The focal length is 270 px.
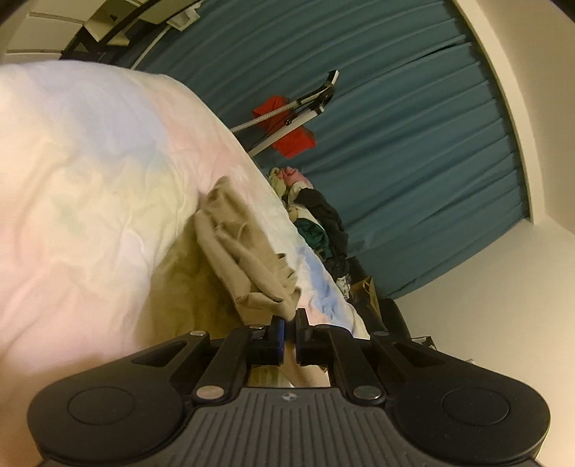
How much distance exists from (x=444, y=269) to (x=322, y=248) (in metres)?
1.310

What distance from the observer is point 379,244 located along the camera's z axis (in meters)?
2.100

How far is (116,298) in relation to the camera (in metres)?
0.200

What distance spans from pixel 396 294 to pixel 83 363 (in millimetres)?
2461

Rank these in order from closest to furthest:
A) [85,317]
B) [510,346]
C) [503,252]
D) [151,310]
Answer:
1. [85,317]
2. [151,310]
3. [510,346]
4. [503,252]

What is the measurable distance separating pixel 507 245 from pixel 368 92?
5.999ft

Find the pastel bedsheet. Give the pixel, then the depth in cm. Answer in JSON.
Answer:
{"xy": [89, 180], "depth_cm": 21.9}

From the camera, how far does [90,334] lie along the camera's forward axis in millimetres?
158

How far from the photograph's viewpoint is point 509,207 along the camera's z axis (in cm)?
187.4

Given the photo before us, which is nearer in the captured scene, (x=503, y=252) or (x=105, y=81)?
(x=105, y=81)

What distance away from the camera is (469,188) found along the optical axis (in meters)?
1.843

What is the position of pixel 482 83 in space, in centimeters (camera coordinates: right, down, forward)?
(155.8, -129.1, 148.8)

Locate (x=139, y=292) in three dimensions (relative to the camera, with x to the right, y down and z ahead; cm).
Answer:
(-14.5, 4.8, 22.9)

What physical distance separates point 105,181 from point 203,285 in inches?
6.69

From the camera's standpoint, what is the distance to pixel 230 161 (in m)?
0.616

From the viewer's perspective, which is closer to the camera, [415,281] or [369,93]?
[369,93]

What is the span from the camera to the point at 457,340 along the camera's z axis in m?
1.698

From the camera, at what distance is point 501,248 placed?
1.934 m
